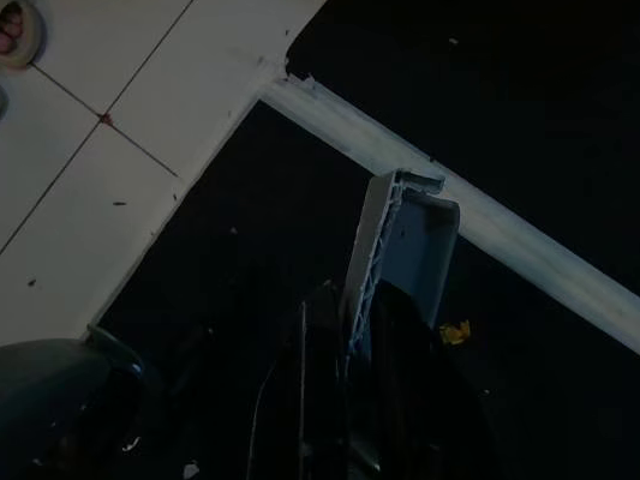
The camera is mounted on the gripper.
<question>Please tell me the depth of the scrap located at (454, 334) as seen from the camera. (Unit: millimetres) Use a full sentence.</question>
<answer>The distance from the camera to the scrap located at (454, 334) is 675 millimetres.</answer>
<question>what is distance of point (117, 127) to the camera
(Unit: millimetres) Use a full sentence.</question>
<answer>From where the picture was taken, point (117, 127) is about 758 millimetres away.</answer>
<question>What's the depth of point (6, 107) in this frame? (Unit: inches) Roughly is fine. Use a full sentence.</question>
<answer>The distance from the camera to point (6, 107) is 31 inches.</answer>
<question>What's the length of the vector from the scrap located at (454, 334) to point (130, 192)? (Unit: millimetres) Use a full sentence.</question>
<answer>The estimated distance from point (130, 192) to the scrap located at (454, 334) is 531 millimetres.</answer>
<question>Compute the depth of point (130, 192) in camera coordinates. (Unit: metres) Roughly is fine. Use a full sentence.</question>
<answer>Point (130, 192) sits 0.74 metres from the camera.</answer>
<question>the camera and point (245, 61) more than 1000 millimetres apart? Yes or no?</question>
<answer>no</answer>
